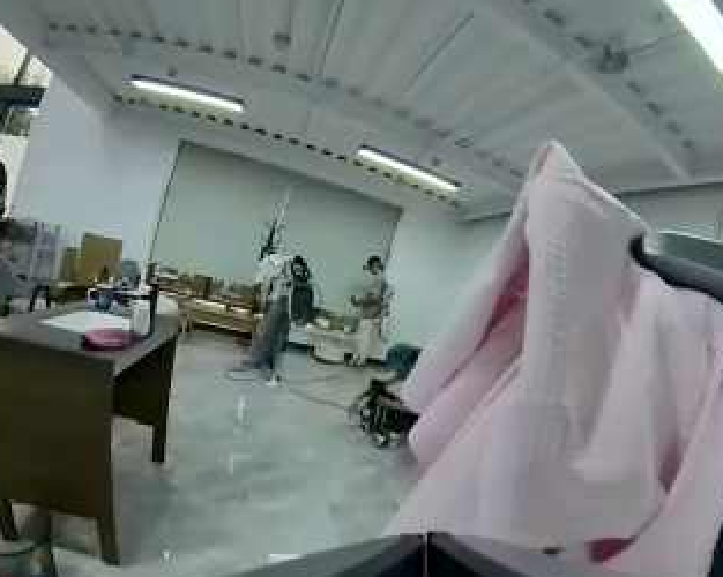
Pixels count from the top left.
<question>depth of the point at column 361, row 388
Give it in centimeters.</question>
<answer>390.4 centimeters</answer>
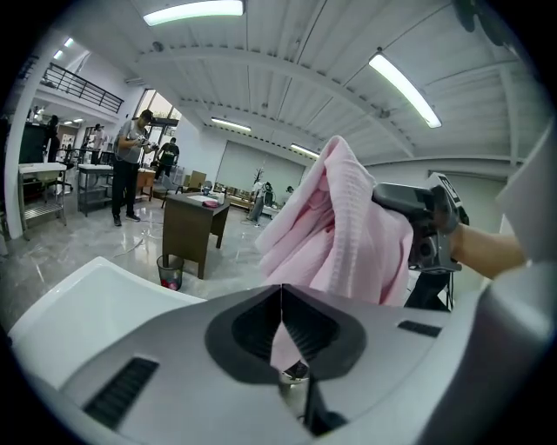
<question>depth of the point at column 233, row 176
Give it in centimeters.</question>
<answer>444.8 centimeters</answer>
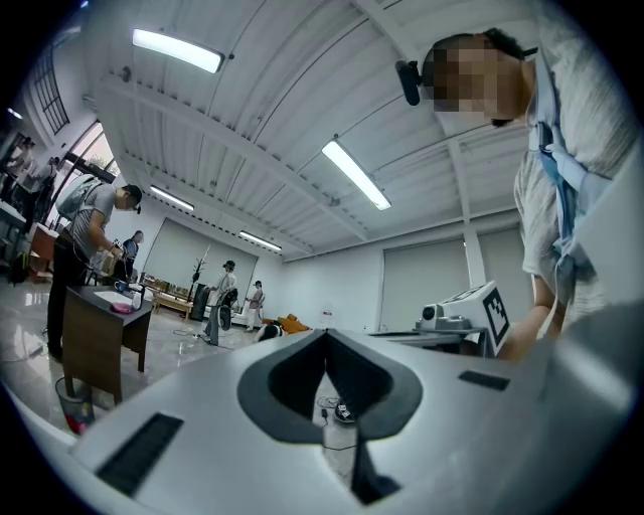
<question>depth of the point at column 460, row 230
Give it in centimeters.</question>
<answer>204.0 centimeters</answer>
